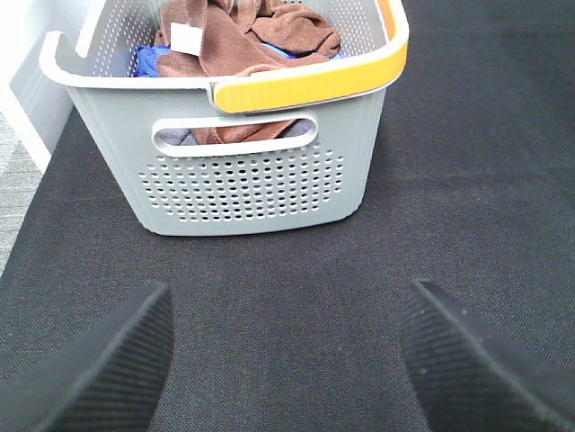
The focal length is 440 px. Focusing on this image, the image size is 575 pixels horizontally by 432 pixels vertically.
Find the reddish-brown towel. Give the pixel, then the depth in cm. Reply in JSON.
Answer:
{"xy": [247, 40], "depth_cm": 50.1}

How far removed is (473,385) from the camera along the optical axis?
82 millimetres

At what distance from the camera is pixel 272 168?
36.4 centimetres

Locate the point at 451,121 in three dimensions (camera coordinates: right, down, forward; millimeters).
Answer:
(201, -90, 543)

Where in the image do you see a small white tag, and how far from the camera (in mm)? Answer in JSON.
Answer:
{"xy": [187, 38], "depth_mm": 448}

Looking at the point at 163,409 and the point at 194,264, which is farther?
the point at 194,264

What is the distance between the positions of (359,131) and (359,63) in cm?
7.3

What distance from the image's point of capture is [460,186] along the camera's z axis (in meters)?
0.47

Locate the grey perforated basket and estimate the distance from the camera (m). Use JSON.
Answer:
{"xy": [252, 180], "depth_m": 0.372}

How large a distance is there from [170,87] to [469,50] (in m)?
0.51

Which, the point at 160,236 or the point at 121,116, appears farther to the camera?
the point at 160,236

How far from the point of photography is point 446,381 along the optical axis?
94mm

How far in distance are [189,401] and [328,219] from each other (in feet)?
0.66

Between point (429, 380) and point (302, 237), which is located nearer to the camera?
point (429, 380)

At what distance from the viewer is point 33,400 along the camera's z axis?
66 mm

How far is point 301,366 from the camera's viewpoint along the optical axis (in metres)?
0.36

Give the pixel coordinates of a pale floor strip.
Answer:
[18,189]

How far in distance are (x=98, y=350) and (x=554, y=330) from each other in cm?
39.3

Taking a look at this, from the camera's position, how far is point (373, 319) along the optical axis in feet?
1.25

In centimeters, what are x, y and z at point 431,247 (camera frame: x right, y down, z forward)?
(13.9, 4.9, 42.5)

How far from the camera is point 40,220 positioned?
46.2cm
